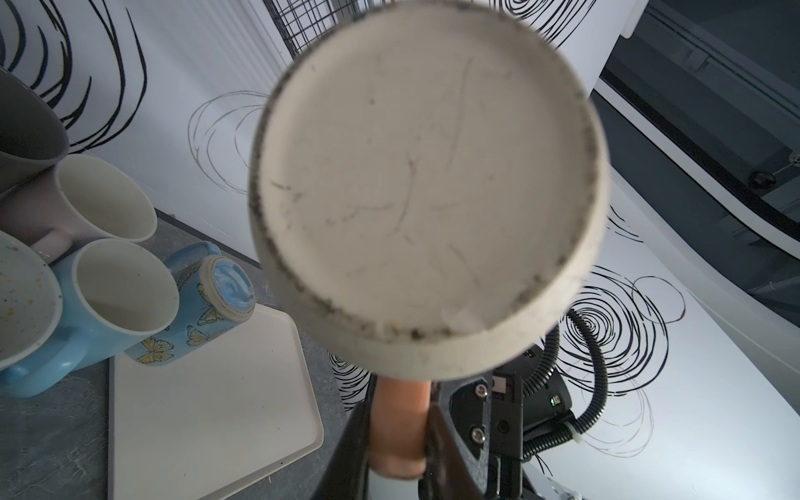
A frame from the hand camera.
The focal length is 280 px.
> Given the mug at pixel (118, 283) and the handle at pixel (201, 248), which one is farther from the end-effector's fingertips?
handle
> what's the camera-frame offset from the mug at pixel (118, 283) to the butterfly cup at pixel (215, 287) (left/right, up/down, forward/back)? Use millimetres.
right: 60, down: 8, forward: 46
